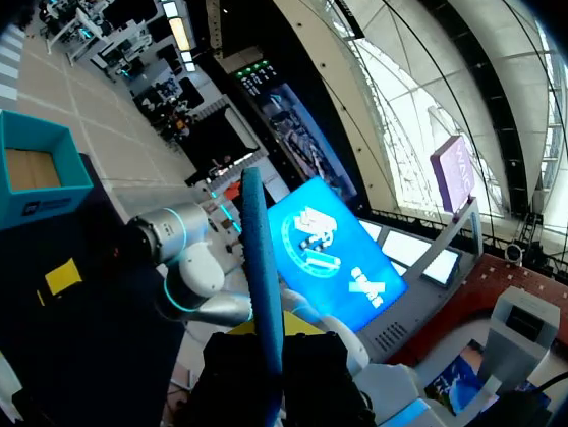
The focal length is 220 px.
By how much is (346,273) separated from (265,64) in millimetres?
7866

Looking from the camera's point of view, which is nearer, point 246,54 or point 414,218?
point 414,218

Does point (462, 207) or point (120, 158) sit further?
point (120, 158)

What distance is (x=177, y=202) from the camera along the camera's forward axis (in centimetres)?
429.4

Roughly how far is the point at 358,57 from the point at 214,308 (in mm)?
7866

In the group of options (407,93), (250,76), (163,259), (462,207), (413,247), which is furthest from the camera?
(250,76)

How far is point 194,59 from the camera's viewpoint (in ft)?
19.101

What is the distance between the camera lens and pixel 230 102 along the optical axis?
7038 mm

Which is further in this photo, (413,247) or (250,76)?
(250,76)

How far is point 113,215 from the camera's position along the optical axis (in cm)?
74.7

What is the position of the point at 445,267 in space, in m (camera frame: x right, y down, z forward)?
(2.108, 0.653, 2.162)

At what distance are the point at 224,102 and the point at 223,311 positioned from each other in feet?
26.296

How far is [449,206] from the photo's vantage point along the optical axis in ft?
5.345

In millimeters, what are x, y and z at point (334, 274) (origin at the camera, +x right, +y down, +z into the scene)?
(328, 392, 1330)

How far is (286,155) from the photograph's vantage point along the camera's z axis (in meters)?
7.840

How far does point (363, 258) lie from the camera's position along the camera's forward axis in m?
1.339

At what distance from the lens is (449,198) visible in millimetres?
1584

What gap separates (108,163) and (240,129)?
230.90 inches

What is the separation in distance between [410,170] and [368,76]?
11.074ft

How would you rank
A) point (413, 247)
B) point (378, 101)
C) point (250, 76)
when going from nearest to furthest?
1. point (413, 247)
2. point (378, 101)
3. point (250, 76)

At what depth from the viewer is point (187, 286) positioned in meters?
0.356

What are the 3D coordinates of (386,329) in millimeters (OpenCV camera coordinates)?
(1313, 1441, 2218)

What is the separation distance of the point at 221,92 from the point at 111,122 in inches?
198.56
